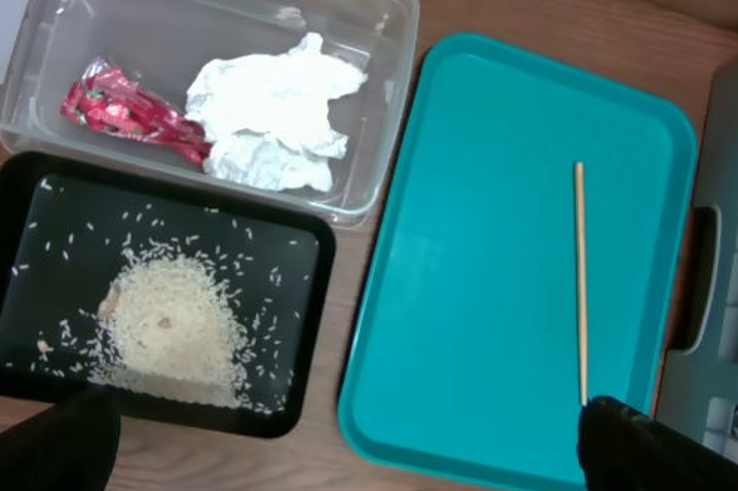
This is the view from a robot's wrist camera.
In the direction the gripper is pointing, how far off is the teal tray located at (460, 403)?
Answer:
Around 274 mm to go.
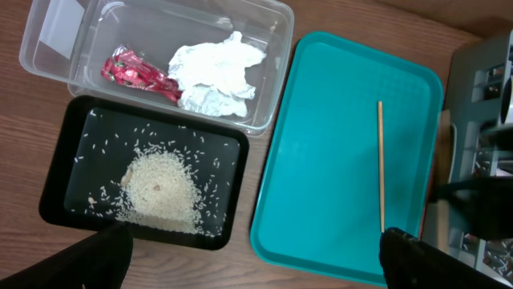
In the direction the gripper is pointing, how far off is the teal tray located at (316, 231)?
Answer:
Around 274 mm to go.
